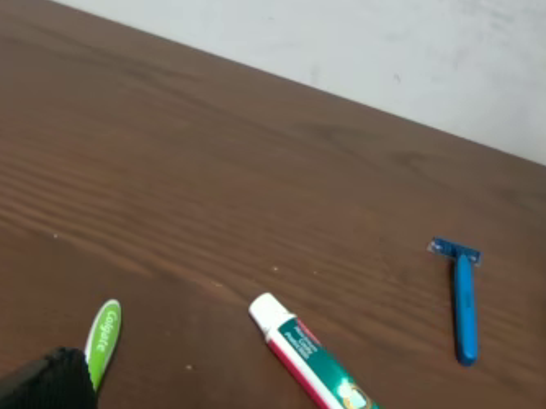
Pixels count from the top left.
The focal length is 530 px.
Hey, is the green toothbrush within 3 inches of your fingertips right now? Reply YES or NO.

NO

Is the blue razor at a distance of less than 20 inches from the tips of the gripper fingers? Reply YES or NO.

YES

